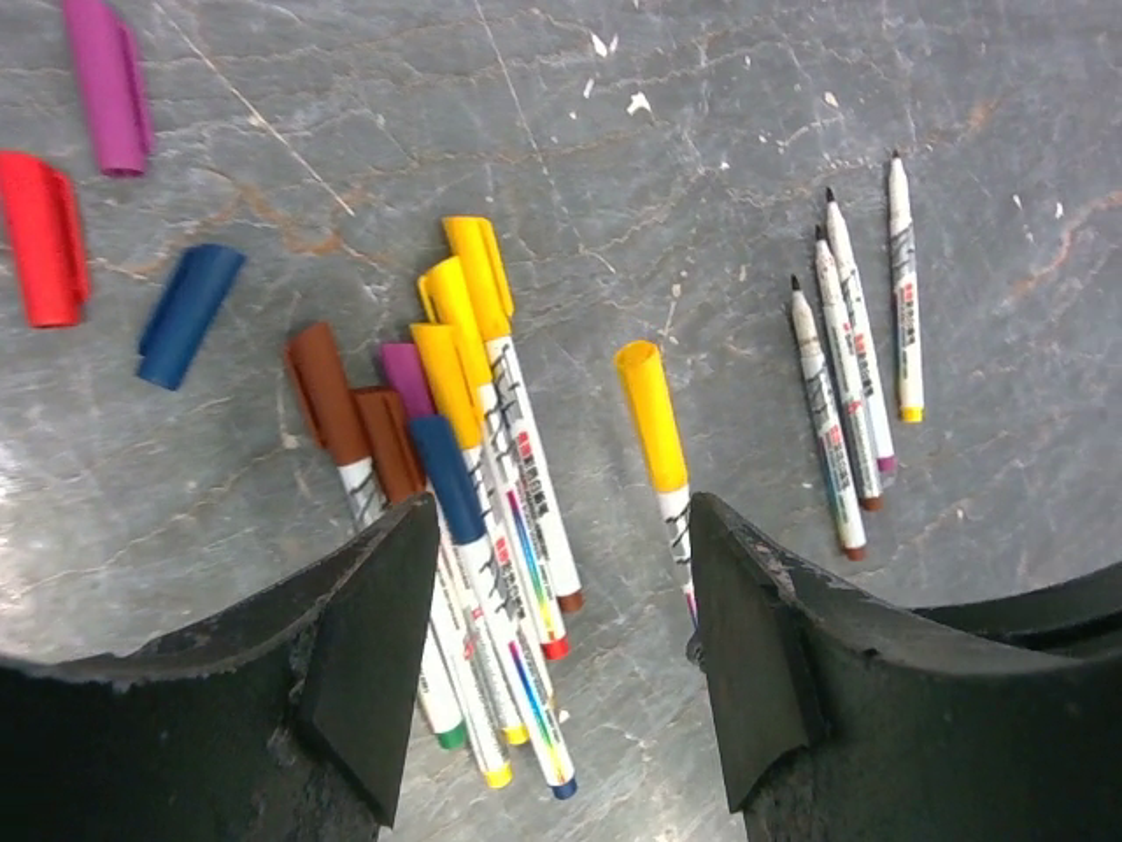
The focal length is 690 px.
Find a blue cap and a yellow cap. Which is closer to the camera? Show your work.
Blue cap: at (200, 281), depth ~ 18.2 cm
Yellow cap: at (474, 241), depth ~ 21.9 cm
Depths: 18.2 < 21.9
Answer: blue cap
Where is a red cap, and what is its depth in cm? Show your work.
Location: (41, 206)
Endpoints: (30, 155), (61, 326)
Apparent span = sqrt((61 - 30)**2 + (326 - 155)**2) = 174 px
Real span ~ 4.1 cm
Depth = focal length * real span / apparent span = 690 * 4.1 / 174 = 16.3 cm
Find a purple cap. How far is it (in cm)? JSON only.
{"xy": [102, 44], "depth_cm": 17.0}
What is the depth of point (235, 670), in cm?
6.1
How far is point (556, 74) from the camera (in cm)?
24.4
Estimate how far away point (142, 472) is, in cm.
18.5
